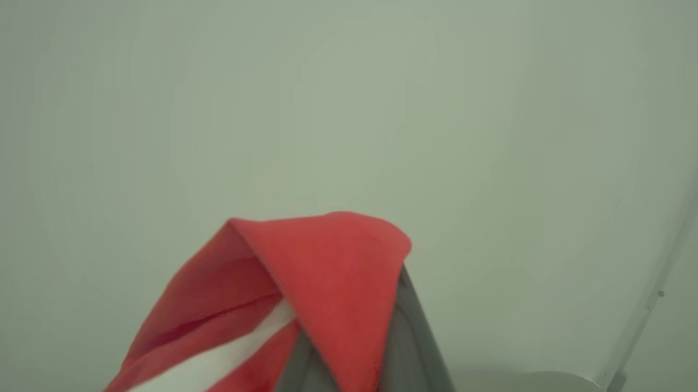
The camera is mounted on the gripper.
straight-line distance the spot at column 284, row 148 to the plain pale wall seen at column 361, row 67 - 16.0 cm
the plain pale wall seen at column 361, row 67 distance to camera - 47.1 cm
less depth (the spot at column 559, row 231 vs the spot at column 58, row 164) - the spot at column 58, row 164
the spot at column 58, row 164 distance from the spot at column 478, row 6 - 59.9 cm
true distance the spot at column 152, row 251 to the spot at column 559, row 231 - 71.2 cm
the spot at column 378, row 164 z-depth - 52.5 cm
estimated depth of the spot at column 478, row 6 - 47.6 cm
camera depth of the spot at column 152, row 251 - 49.7 cm
